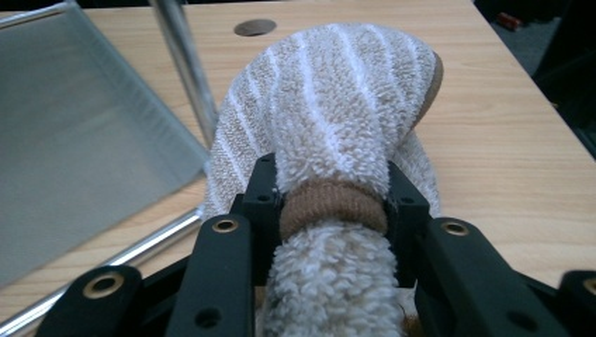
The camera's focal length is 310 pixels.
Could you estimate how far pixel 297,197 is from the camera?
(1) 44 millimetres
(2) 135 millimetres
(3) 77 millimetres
(3) 77 millimetres
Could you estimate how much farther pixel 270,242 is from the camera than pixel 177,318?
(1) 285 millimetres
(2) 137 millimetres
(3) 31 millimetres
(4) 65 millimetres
(3) 31 millimetres
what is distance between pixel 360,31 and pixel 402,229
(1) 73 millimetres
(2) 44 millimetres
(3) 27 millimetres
(1) 73 millimetres
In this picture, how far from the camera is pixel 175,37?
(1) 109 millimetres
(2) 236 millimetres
(1) 109 millimetres
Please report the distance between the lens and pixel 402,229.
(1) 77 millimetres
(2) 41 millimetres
(1) 77 millimetres
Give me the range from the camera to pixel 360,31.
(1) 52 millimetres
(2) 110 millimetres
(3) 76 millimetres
(2) 110 millimetres
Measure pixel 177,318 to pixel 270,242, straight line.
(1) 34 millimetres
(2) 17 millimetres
(1) 34 millimetres
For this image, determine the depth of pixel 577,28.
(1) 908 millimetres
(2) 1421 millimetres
(1) 908 millimetres
